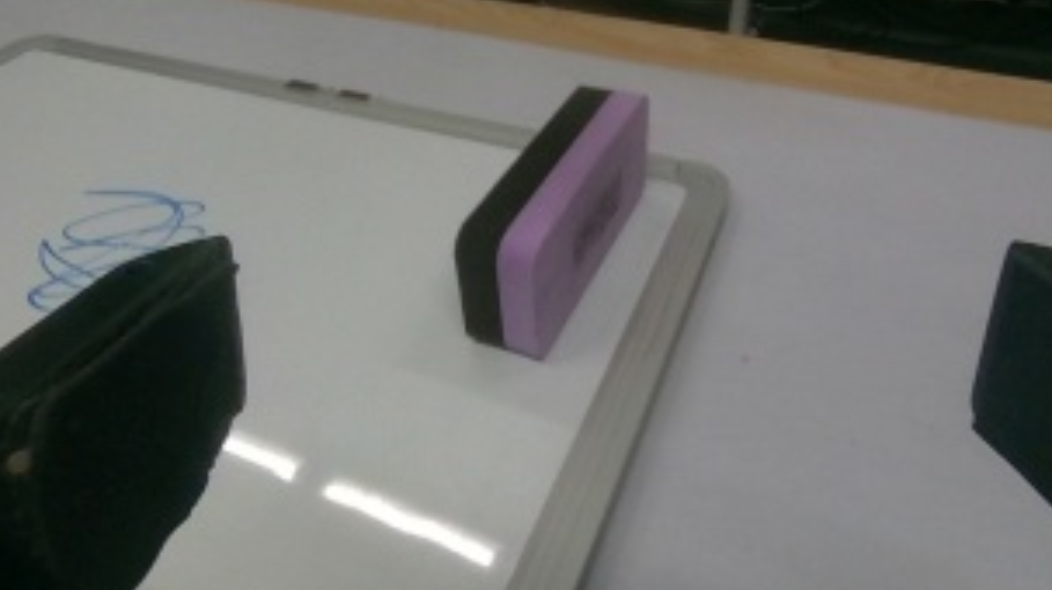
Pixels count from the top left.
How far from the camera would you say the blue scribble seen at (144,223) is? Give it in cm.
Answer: 32.7 cm
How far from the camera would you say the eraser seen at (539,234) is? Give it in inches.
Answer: 9.1 in
